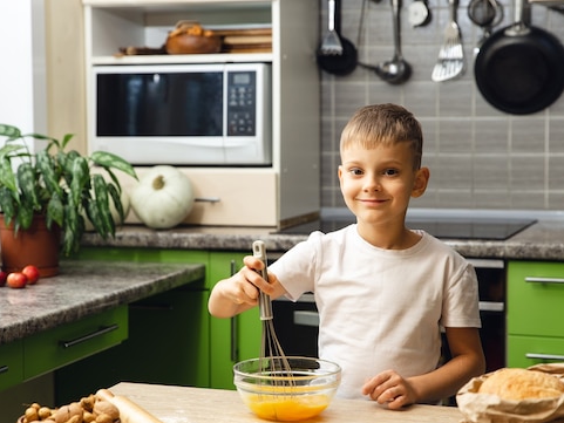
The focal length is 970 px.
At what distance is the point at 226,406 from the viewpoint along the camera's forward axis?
1.36m

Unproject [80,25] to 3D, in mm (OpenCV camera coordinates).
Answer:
(-651, -602, 3132)

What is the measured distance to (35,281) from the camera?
2.48 metres

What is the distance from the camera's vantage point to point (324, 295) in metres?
1.69

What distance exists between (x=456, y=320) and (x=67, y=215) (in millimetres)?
1291

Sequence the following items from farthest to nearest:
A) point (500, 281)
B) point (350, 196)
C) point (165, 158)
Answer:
point (165, 158) → point (500, 281) → point (350, 196)

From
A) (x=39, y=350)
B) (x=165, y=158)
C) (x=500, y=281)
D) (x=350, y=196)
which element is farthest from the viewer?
(x=165, y=158)

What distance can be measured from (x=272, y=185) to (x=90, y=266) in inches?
23.9

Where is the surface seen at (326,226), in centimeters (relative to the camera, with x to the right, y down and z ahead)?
(14, 5, 312)

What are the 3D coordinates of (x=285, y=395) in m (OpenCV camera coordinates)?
(0.00, 0.24, 1.25)

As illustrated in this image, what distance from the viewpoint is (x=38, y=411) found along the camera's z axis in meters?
1.17

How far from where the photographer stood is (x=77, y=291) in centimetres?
237

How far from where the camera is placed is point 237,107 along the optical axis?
2.98m

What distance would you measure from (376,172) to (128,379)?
62.9 inches

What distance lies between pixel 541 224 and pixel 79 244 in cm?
147

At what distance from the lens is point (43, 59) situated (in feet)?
9.61

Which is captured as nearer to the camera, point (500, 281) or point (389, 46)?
point (500, 281)

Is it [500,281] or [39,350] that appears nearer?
[39,350]

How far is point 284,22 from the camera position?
302 cm

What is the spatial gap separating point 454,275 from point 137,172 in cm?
165

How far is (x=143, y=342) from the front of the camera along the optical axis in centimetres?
290

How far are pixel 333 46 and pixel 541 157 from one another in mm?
803

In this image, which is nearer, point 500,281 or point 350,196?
point 350,196
